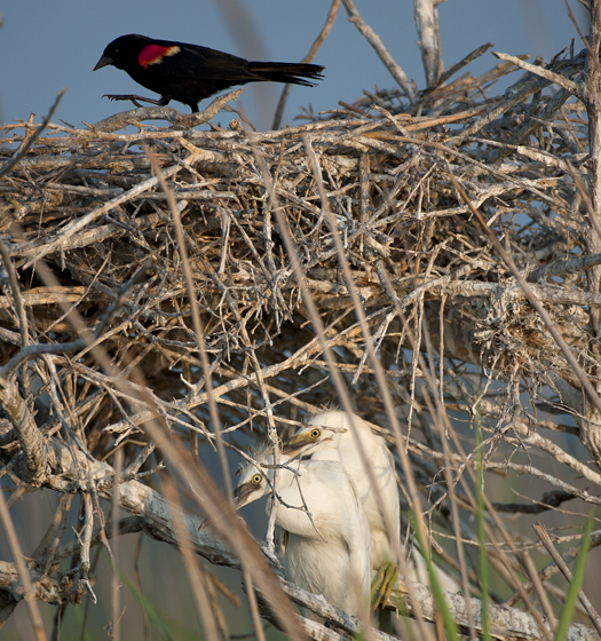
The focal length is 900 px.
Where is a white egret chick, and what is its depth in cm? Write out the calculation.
Location: (381, 465)
Opposite edges: (329, 412), (395, 582)
Size in the image = sqrt((395 - 329)^2 + (582 - 412)^2) = 182 px
Actual size: about 17.2 cm
Distance from the camera = focal length * actual size / size in the image = 900 * 17.2 / 182 = 85.1 cm
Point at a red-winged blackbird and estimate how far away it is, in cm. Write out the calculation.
Location: (192, 70)
Opposite edges: (99, 61), (321, 77)
Size in the image = sqrt((321 - 99)^2 + (77 - 61)^2) = 223 px
Actual size: about 22.0 cm
Distance from the camera = focal length * actual size / size in the image = 900 * 22.0 / 223 = 88.8 cm
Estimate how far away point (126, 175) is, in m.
0.744
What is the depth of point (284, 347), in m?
0.927
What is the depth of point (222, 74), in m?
0.859
